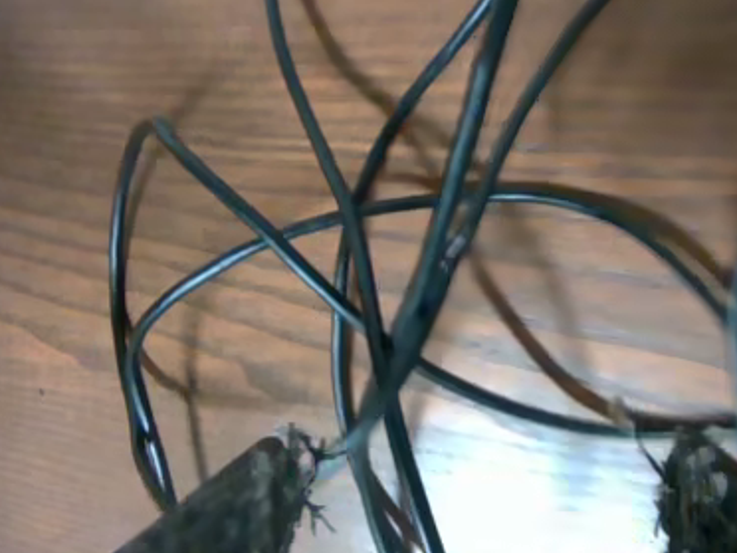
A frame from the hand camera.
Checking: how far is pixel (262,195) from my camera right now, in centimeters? 23.8 cm
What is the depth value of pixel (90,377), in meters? 0.279 m
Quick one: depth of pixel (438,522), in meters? 0.213 m
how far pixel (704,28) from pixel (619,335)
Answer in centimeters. 9.2 cm
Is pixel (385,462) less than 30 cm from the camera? yes
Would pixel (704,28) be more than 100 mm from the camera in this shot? yes
